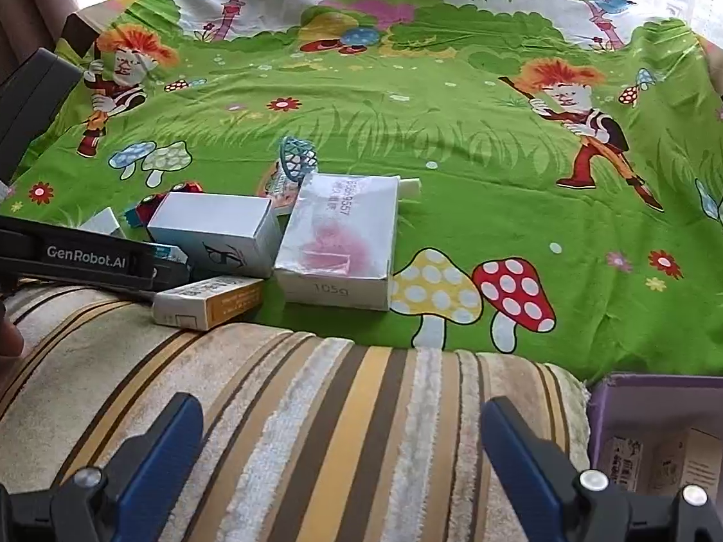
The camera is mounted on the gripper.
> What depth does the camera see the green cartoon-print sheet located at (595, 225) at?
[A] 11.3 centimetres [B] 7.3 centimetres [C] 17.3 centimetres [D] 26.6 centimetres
[D]
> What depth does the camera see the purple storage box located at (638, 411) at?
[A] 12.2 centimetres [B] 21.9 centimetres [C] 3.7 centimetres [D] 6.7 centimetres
[B]
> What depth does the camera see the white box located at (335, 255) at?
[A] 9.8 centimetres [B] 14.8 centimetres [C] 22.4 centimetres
[C]
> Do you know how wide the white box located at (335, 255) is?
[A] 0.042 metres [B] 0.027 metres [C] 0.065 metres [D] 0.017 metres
[C]
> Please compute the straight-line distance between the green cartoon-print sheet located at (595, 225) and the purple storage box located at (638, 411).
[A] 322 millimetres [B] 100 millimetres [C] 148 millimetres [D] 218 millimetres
[C]
